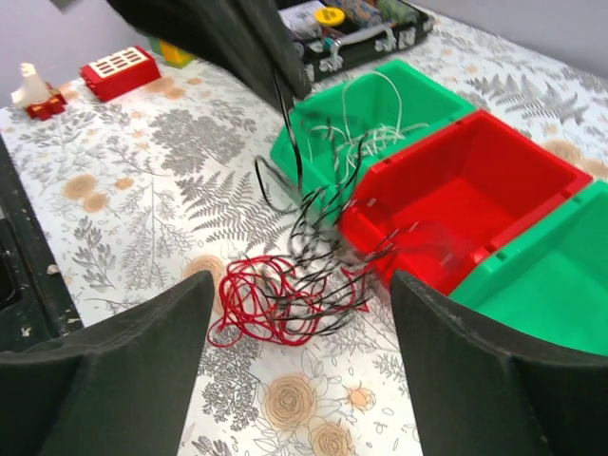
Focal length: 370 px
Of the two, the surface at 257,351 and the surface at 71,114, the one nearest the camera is the surface at 257,351.
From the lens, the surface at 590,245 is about 31.8 centimetres away.
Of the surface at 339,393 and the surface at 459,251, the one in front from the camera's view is the surface at 339,393.
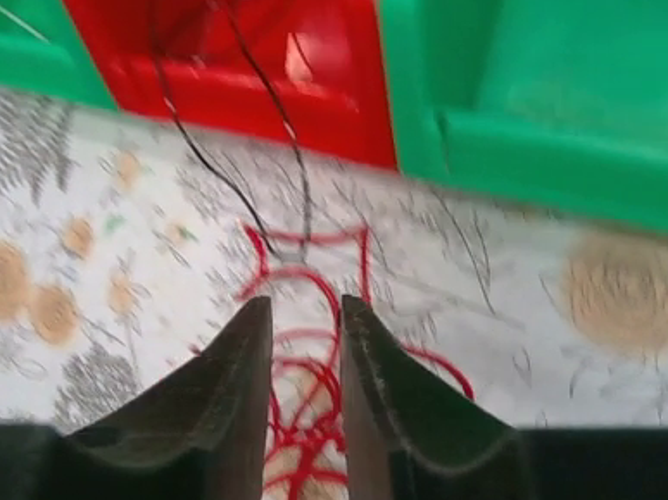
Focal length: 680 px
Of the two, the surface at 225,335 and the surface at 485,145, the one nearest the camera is the surface at 225,335.
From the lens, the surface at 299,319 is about 26.5 centimetres away.
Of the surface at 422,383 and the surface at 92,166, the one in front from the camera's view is the surface at 422,383.
